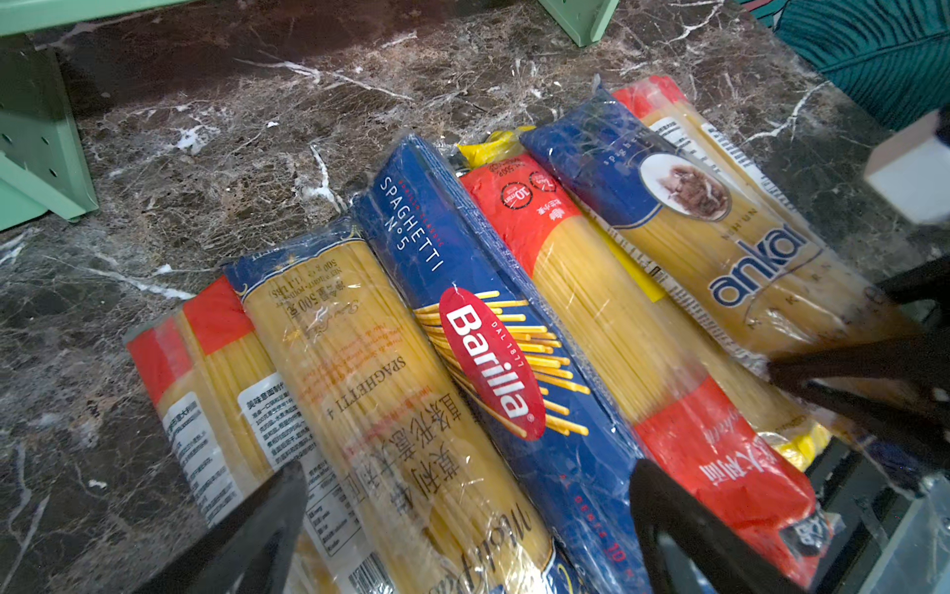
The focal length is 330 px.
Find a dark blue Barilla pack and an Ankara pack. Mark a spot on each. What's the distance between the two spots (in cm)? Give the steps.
Dark blue Barilla pack: pixel (489, 334), depth ~ 17.4 cm
Ankara pack: pixel (720, 246), depth ~ 19.4 cm
Offset in the image plane ~ 14.4 cm
Depth offset = 19.4 - 17.4 = 2.0 cm
Total distance = sqrt(offset in the image plane**2 + depth offset**2) = sqrt(14.4**2 + 2.0**2) = 14.5 cm
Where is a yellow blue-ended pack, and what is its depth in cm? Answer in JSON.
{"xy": [391, 411], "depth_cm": 16.8}
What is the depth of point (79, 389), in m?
0.205
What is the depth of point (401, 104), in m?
0.324
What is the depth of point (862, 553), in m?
0.230
